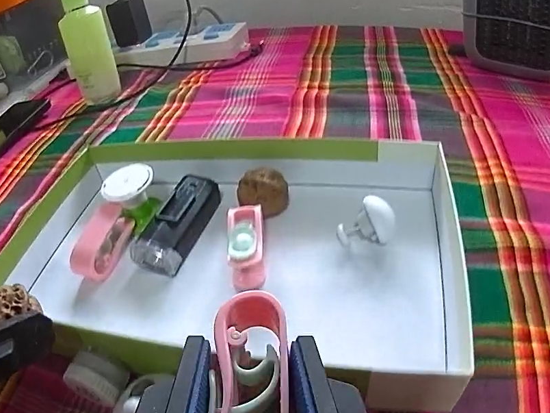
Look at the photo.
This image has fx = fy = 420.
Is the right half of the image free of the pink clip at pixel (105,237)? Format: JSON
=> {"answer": "yes"}
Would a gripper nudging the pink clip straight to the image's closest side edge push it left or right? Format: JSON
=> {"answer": "left"}
